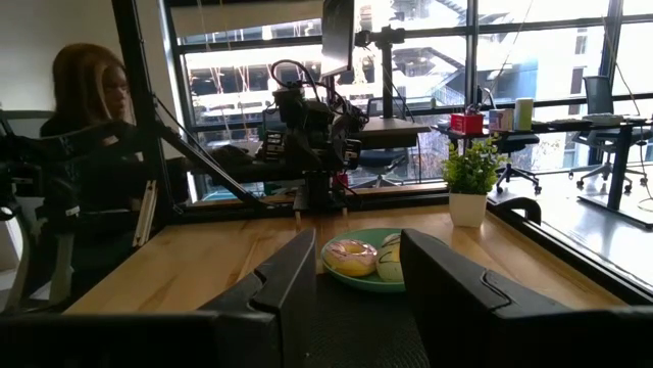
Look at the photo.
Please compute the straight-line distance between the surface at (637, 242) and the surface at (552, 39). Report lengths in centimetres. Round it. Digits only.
217
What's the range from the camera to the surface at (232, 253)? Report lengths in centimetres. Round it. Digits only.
60
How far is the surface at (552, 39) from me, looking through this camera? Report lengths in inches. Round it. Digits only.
131
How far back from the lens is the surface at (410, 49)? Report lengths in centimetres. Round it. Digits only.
334
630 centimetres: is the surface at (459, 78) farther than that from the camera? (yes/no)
No.
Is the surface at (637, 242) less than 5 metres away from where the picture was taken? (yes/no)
Yes.
